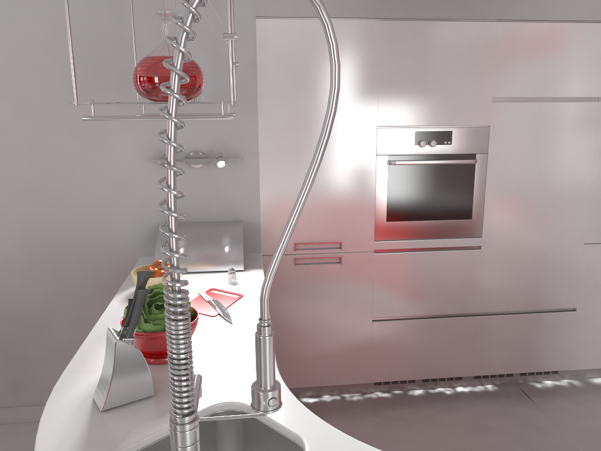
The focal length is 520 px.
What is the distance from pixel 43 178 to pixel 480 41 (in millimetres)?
2251

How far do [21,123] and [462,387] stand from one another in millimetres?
2753

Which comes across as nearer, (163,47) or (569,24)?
(163,47)

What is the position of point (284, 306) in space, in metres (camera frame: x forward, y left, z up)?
(2.79, 0.08, -0.44)

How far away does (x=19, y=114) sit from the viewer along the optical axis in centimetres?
244

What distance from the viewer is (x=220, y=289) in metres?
2.14

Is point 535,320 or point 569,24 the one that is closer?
point 569,24

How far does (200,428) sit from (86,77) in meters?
1.82

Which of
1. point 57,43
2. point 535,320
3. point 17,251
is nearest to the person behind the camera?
point 57,43

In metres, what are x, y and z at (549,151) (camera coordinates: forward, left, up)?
(2.77, -1.32, 0.39)

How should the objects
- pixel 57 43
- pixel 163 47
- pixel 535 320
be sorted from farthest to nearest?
pixel 535 320
pixel 57 43
pixel 163 47

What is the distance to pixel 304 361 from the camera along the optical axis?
287 centimetres

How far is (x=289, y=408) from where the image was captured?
1.30m

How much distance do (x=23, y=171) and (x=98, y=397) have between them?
1.59 m

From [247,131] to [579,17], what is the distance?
5.81ft

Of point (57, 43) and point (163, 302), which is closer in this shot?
point (163, 302)

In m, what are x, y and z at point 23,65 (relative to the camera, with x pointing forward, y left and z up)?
(2.39, 1.28, 0.74)

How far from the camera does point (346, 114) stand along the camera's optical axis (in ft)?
8.55

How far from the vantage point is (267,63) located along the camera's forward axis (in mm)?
2511

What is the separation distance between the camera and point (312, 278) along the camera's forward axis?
2772 millimetres

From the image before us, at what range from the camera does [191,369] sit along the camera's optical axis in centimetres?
72

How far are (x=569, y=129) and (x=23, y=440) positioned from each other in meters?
3.23

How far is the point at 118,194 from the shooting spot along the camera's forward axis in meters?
2.57
